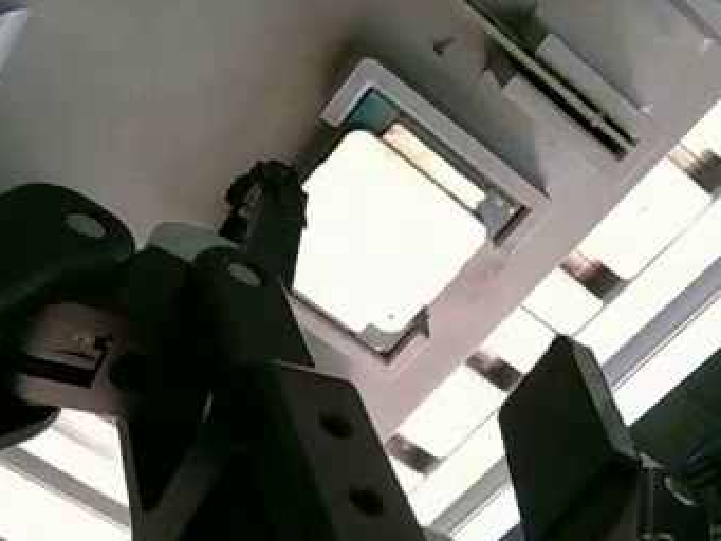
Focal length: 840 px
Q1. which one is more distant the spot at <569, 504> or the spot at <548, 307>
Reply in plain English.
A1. The spot at <548, 307> is the more distant one.

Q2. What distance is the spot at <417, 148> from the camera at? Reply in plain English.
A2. The spot at <417, 148> sits about 19.8 centimeters away.

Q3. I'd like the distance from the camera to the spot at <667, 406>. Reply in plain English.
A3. I'd estimate 124.2 centimeters.

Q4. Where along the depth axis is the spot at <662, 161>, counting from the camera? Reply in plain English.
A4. Around 21.7 centimeters.

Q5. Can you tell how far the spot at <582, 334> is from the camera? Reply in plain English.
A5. I'd say 24.1 centimeters.

